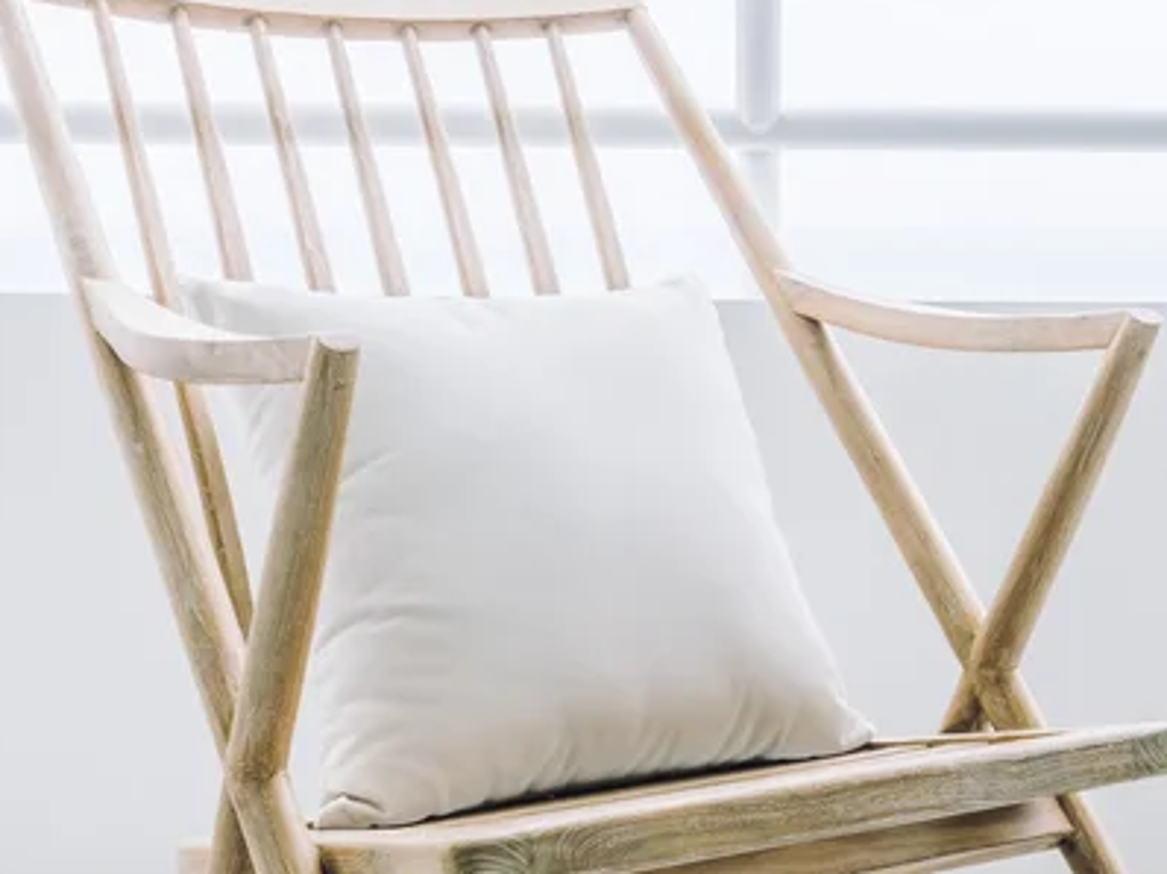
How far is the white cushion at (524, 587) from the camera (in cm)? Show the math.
Opposite edges: (185, 282), (867, 737)
Physical size: about 43.7 cm
Apparent size = sqrt((867 - 185)^2 + (737 - 282)^2) = 820 px
Focal length: about 2060 px
Distance = focal length * physical size / apparent size = 2060 * 43.7 / 820 = 109.8 cm
